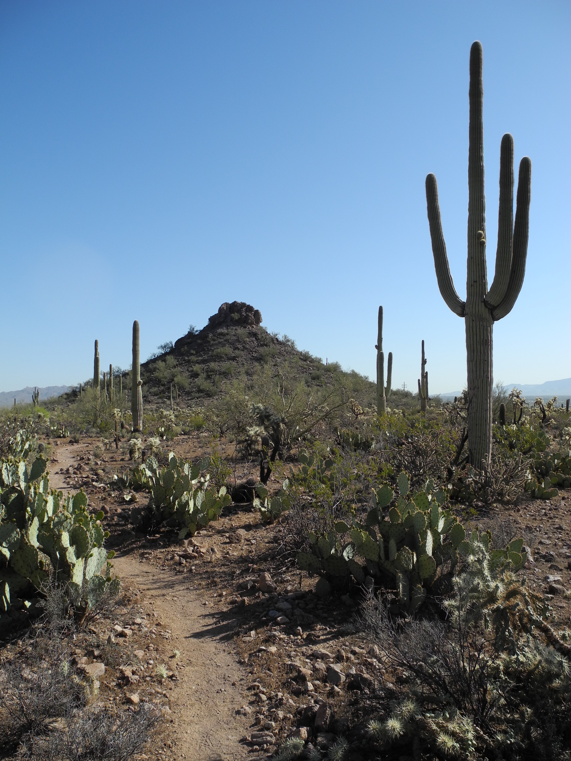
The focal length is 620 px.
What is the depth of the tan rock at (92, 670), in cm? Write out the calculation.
Endpoints: (76, 668), (104, 671)
Actual size ~ 16.7 cm
Apparent size = sqrt((104 - 76)**2 + (671 - 668)**2) = 28 px
Depth = focal length * actual size / apparent size = 620 * 16.7 / 28 = 369.8 cm
